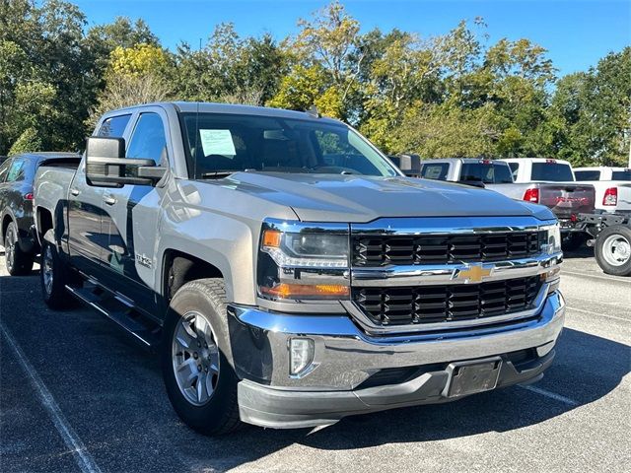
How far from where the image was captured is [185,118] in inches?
175

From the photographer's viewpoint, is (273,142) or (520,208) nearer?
(520,208)

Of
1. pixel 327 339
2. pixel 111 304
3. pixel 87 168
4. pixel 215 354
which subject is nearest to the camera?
pixel 327 339

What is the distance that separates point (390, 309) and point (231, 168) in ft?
5.74

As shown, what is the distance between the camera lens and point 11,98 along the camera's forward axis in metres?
38.3

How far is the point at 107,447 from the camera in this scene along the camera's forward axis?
11.4 ft

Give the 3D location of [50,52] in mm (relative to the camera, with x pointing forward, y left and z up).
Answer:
(44750, 19661, 13657)

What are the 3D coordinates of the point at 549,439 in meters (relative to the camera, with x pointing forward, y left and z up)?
(3.68, -1.43, -1.24)

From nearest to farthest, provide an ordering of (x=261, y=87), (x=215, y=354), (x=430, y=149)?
(x=215, y=354) → (x=430, y=149) → (x=261, y=87)

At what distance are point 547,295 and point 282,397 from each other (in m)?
1.83

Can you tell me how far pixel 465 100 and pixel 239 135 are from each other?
47.3 meters

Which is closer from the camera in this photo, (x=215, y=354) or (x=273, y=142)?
(x=215, y=354)

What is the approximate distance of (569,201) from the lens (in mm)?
12039

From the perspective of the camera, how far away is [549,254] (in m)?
3.65

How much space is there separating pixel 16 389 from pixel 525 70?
51.2 m

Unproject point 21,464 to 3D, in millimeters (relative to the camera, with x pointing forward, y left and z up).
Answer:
(3293, 1608, -1247)

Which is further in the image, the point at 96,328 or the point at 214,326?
the point at 96,328

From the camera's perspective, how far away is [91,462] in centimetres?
331

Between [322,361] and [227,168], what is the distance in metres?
1.82

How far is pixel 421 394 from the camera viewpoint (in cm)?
306

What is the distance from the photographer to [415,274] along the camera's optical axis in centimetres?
303

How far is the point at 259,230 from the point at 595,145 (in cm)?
4484

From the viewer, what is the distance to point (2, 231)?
30.9 ft
